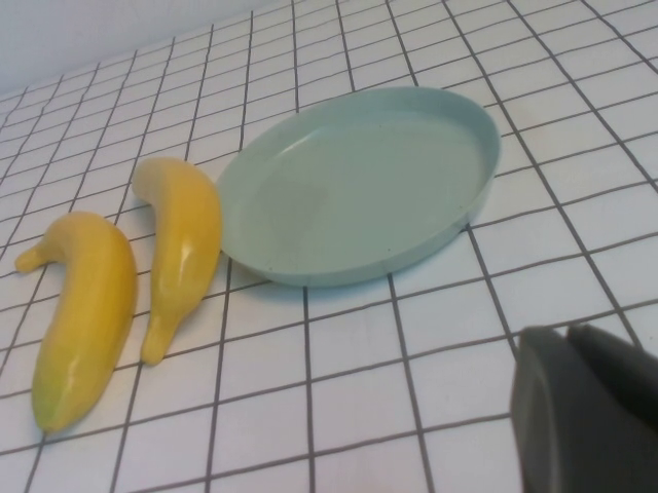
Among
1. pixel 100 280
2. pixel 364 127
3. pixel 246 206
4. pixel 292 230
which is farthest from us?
pixel 364 127

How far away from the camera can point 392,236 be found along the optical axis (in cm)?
37.3

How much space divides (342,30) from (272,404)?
0.463 meters

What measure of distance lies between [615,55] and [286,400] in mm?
348

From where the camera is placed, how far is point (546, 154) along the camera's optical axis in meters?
0.393

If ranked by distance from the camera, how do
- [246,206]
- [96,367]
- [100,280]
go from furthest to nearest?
[246,206], [100,280], [96,367]

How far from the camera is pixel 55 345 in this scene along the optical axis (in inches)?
13.33

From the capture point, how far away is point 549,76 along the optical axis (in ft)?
1.516

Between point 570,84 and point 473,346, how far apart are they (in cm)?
24.3

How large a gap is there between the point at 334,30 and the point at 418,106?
0.773 feet

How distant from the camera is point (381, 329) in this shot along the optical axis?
32.4cm

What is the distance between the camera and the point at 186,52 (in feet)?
2.435

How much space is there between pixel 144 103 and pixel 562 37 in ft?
1.353

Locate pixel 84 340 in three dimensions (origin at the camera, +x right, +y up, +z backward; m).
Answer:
(-0.131, -0.044, -0.341)

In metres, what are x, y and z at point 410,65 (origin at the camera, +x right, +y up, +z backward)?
(0.072, 0.169, -0.544)

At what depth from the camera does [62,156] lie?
61.7cm

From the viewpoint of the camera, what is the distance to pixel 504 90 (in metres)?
0.466

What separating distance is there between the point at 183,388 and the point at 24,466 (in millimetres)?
90

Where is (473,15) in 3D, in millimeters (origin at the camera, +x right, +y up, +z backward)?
(135, 226, -580)

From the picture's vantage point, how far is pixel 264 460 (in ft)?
0.937

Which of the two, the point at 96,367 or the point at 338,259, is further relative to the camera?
the point at 338,259

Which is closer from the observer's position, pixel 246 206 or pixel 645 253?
pixel 645 253

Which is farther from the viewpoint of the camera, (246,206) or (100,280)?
(246,206)
